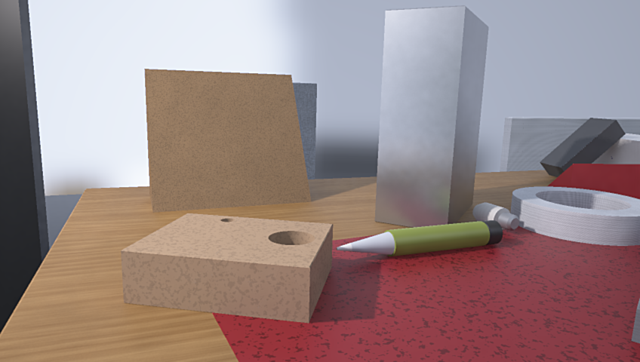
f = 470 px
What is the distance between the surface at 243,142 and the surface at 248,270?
Approximately 0.268 meters
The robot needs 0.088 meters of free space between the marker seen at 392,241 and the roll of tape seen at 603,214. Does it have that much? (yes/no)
No
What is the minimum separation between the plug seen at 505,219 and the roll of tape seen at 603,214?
Approximately 0.015 meters
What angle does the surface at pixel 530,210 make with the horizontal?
Approximately 90 degrees
